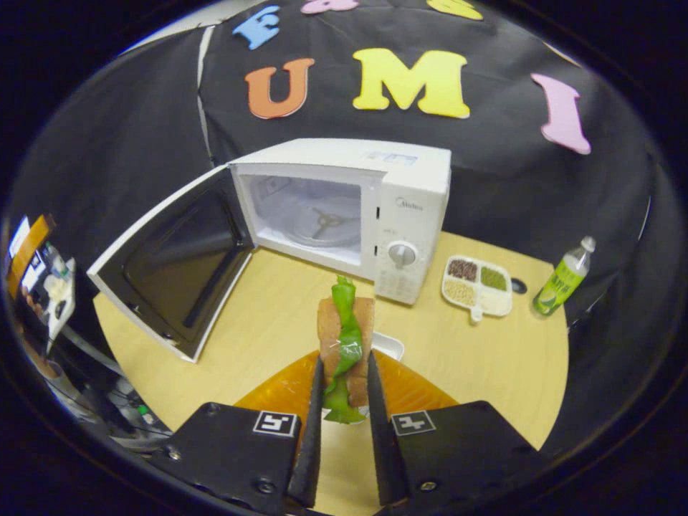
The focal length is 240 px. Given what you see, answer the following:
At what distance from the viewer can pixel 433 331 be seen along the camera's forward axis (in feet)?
1.155

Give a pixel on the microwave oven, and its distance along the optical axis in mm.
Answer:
(371, 208), 341 mm

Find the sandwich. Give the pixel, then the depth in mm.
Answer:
(346, 344), 125 mm

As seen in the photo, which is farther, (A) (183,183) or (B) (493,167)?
(A) (183,183)

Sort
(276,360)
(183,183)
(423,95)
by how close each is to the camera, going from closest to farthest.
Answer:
(276,360) → (423,95) → (183,183)

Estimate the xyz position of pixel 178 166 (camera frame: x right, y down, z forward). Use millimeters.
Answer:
(-766, -489, 777)

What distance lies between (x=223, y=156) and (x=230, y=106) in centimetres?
28.0

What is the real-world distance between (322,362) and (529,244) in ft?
2.454

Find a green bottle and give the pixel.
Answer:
(563,278)

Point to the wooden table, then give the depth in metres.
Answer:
(264, 330), 0.366 metres

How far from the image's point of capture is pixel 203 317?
13.44 inches

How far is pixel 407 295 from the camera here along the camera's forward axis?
0.386 metres

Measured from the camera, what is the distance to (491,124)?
399 mm

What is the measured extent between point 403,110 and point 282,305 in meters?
0.630

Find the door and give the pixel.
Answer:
(174, 261)

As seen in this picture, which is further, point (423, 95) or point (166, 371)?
point (423, 95)

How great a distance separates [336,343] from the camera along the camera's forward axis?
12.8cm

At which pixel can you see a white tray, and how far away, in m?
[477, 288], 0.407 m

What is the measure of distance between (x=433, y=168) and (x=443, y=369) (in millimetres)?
354

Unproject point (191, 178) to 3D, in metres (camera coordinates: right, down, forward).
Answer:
(-0.730, -0.442, 0.866)

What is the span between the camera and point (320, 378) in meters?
0.110

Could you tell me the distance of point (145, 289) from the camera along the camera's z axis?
221 millimetres

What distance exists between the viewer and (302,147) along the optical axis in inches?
18.60
